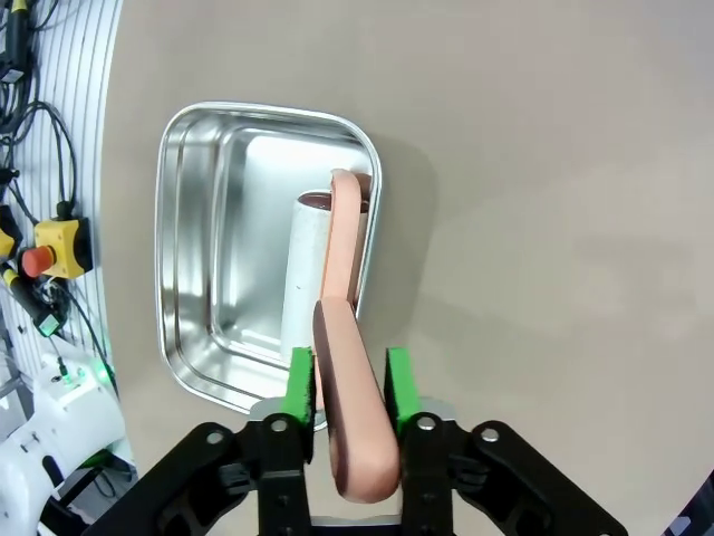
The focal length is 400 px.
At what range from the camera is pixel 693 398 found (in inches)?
8.83

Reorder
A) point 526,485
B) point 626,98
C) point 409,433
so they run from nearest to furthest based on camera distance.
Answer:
point 526,485 < point 409,433 < point 626,98

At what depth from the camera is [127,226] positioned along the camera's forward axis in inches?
11.57

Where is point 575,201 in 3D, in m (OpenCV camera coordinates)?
(0.128, -0.045, 0.213)

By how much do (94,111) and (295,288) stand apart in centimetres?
44.9

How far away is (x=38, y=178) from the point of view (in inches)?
19.31

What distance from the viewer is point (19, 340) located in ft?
2.096

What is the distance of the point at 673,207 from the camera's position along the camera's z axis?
0.196m

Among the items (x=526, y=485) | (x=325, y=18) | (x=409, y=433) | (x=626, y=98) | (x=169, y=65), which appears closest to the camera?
(x=526, y=485)

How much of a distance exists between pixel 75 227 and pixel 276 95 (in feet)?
1.351

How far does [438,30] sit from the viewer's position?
202 mm

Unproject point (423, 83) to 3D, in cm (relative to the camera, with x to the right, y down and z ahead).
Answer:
(3.8, -11.2, 21.5)

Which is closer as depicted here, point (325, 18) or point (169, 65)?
point (325, 18)

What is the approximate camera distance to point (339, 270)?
199 mm

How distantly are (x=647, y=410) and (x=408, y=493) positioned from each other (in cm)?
26.2

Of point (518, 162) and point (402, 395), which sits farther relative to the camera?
point (518, 162)

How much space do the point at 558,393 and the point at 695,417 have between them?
13.5 cm

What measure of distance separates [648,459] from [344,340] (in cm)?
29.0

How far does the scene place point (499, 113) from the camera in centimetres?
21.0

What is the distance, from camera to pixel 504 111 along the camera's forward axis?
0.209 meters

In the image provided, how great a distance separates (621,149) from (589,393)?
165 mm

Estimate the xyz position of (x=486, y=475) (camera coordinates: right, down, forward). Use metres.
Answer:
(0.035, 0.053, 0.096)
